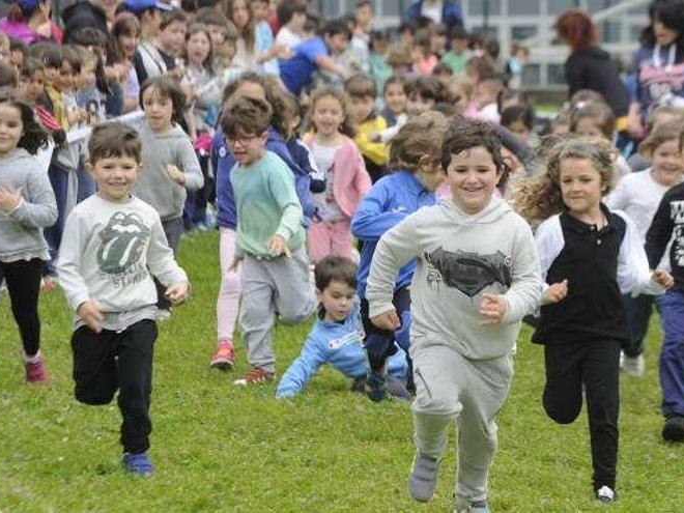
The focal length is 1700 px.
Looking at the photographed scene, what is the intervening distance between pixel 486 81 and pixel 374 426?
959 cm

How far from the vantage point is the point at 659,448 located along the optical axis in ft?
33.6

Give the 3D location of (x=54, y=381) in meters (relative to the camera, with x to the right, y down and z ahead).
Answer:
(-1.81, 0.79, 10.73)

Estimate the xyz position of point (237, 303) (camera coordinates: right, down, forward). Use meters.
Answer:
(-0.73, 0.32, 11.87)

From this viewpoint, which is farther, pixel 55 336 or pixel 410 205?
pixel 55 336

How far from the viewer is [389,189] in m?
9.97

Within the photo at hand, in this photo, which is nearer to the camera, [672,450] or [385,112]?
[672,450]

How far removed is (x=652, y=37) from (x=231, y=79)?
4195mm

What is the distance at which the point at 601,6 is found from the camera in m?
32.9

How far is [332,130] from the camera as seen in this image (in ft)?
44.3

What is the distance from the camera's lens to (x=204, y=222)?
1723 cm

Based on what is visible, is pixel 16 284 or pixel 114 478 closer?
pixel 114 478

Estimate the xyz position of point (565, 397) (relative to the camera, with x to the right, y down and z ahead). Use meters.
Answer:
(1.13, 0.71, 8.60)

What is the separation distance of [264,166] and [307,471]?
254cm

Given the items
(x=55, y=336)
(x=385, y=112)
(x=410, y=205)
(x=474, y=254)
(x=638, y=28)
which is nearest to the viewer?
(x=474, y=254)

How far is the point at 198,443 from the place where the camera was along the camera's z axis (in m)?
9.56

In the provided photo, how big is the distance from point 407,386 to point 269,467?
85.7 inches

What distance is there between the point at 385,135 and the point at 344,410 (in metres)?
5.00

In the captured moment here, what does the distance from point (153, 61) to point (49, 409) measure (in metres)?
6.02

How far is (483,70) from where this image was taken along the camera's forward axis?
19751 millimetres

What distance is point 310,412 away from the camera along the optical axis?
10.4 m

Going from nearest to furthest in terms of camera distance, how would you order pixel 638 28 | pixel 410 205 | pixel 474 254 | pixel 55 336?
pixel 474 254 → pixel 410 205 → pixel 55 336 → pixel 638 28

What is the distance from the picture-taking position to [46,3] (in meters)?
15.2
